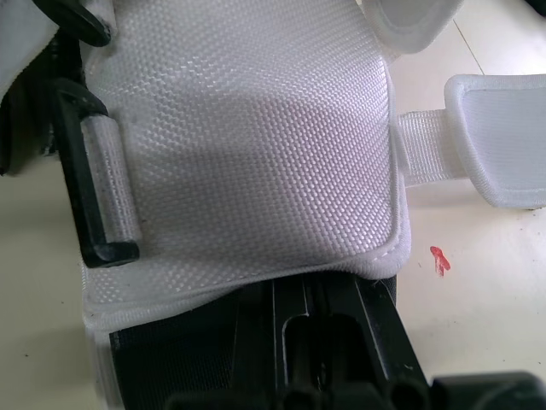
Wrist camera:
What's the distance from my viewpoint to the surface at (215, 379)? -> 7.6 centimetres
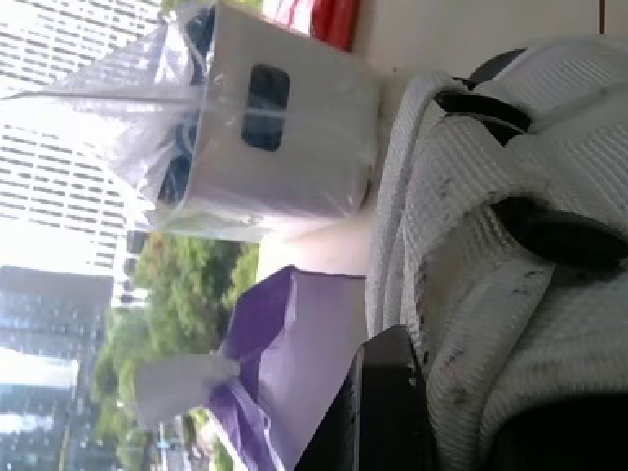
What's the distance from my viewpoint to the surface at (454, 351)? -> 6.3 centimetres
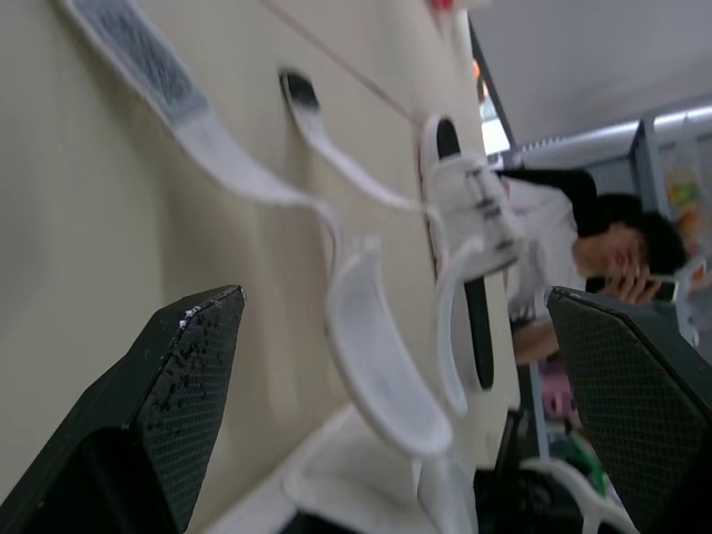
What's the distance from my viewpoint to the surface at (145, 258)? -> 13.0 centimetres
